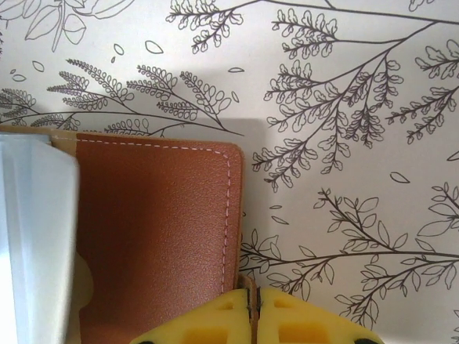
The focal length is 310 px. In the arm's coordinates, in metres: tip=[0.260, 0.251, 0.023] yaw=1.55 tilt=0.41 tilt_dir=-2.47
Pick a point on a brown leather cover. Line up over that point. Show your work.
Brown leather cover: at (154, 236)
Where the gripper would land: (261, 288)
Gap right in the picture ≈ -0.033 m
Gap up in the picture ≈ 0.019 m
Picture right, in the arm's axes = (cos(yaw), sin(yaw)) = (cos(1.55), sin(1.55)) = (0.021, 1.000)
Picture up, in the arm's axes = (-sin(yaw), cos(yaw)) = (-1.000, 0.021)
Move = gap right · picture right + gap up · picture up = -0.033 · (0.021, 1.000) + 0.019 · (-1.000, 0.021) = (-0.020, -0.033) m
Target = tip + move = (0.260, 0.251) + (-0.020, -0.033) = (0.240, 0.218) m
Distance to move = √((-0.020)² + (-0.033)²) = 0.039 m
Already lined up (within 0.02 m)? 0.039 ≥ 0.02, so no
